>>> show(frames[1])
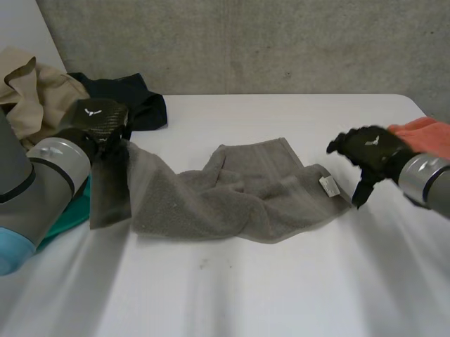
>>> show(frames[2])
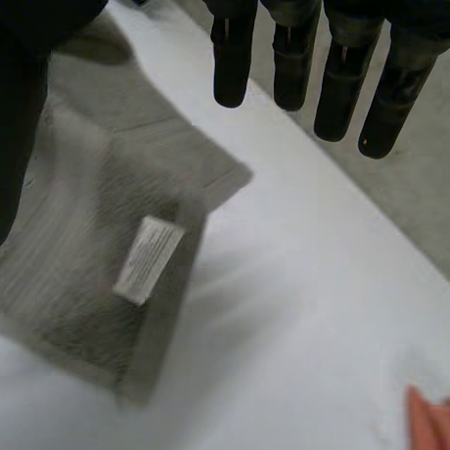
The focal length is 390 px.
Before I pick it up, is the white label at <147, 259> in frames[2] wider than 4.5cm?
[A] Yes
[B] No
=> B
